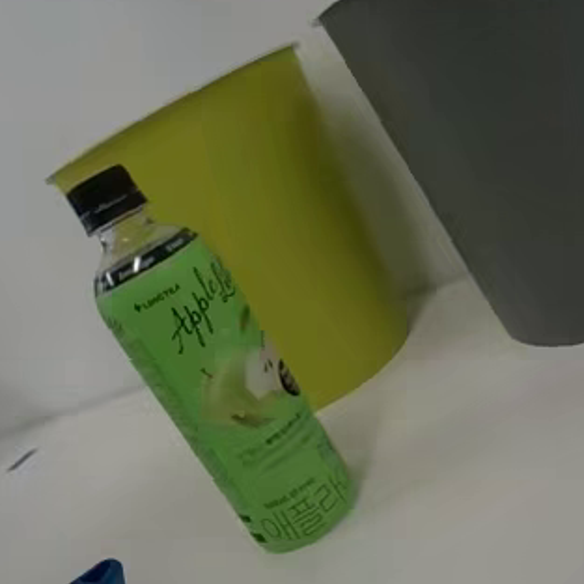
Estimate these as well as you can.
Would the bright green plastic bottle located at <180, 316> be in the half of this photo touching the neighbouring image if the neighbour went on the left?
Yes
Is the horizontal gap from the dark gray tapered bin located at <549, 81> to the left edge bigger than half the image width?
Yes
